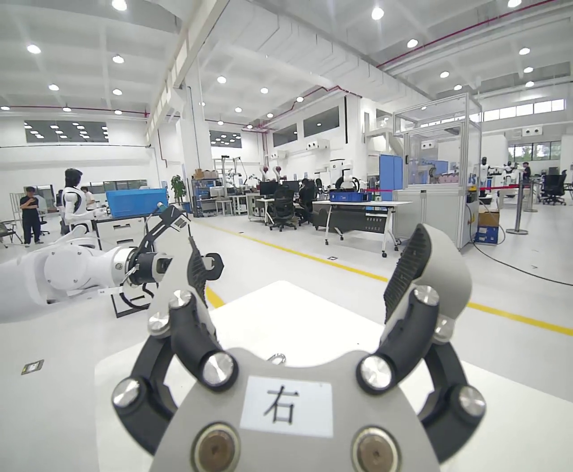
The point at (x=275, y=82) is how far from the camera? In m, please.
5.38 metres
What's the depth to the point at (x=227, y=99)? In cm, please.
593 centimetres
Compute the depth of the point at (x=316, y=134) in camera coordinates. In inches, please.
272 inches
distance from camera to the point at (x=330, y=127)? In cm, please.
672 centimetres
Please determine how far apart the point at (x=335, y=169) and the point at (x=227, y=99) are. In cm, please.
397 centimetres
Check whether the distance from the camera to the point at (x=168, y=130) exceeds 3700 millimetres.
yep
